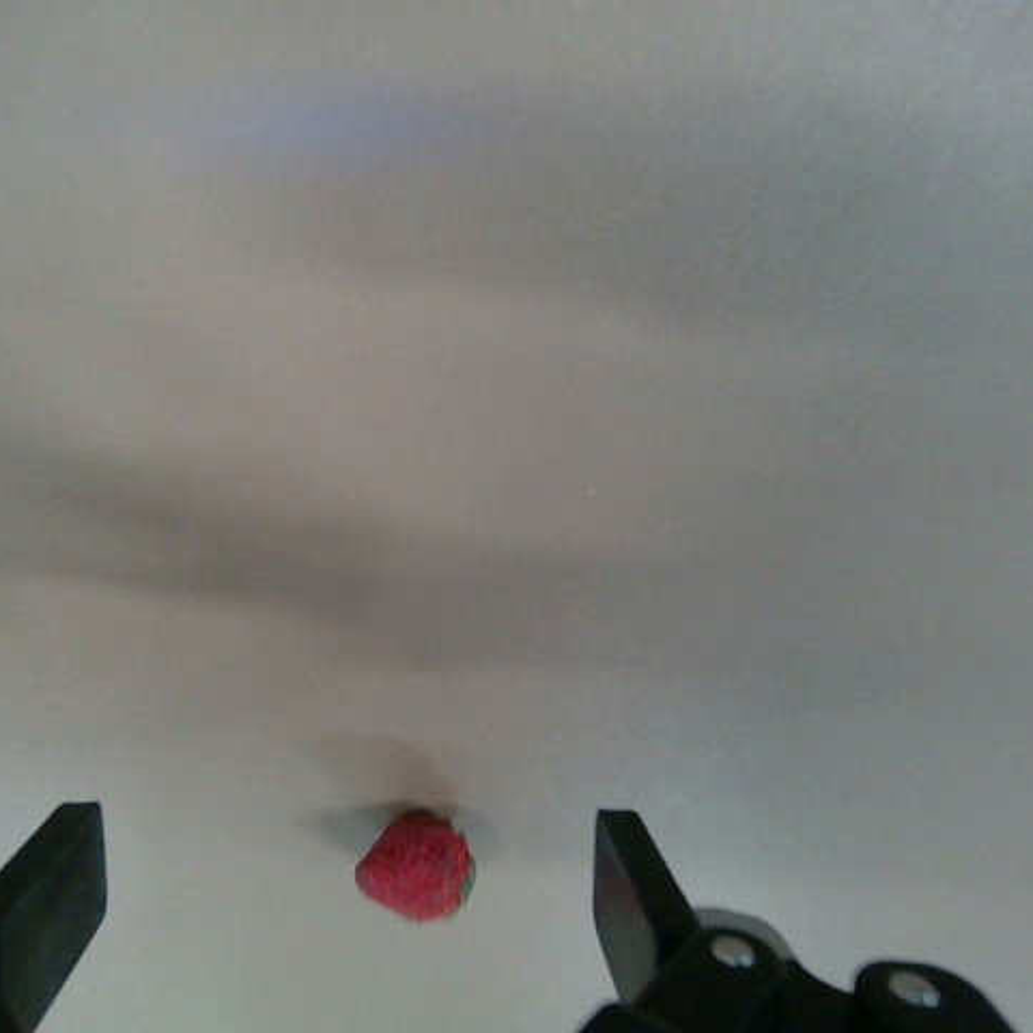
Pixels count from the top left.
width of the red strawberry in scene: 3.1 cm
camera range to the red strawberry: 25.3 cm
